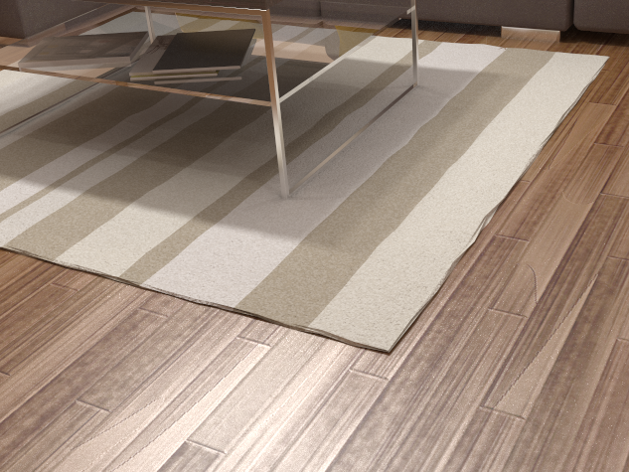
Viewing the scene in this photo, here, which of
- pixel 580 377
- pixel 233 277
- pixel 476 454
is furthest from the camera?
pixel 233 277

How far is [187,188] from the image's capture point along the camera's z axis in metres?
2.37

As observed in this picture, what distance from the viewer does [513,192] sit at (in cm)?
222

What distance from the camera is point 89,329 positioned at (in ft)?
6.09

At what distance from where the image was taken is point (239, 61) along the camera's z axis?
2.39 m

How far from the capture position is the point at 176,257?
2.07 metres

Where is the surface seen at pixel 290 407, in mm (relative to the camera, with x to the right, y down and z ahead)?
(-43, 309, 1592)

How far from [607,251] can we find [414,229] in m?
0.44

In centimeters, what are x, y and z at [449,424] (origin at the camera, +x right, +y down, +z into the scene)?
(23, 32, 152)

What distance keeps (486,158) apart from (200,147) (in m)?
0.84

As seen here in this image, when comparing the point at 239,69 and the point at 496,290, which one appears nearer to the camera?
the point at 496,290

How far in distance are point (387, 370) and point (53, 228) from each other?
3.35 feet

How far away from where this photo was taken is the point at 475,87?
284 cm

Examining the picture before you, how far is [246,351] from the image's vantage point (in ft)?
5.73

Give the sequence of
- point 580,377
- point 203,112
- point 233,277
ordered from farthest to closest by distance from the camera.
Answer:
point 203,112, point 233,277, point 580,377

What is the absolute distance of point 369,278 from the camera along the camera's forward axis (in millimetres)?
1914

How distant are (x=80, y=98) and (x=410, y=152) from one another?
1.25 m

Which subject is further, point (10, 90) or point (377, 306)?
point (10, 90)

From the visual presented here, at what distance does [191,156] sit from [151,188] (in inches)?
8.4

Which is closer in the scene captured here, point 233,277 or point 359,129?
point 233,277

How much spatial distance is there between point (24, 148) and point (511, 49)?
5.61 feet

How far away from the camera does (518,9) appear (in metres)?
3.17

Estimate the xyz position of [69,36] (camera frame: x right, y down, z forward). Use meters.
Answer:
(-0.77, -0.62, 2.74)
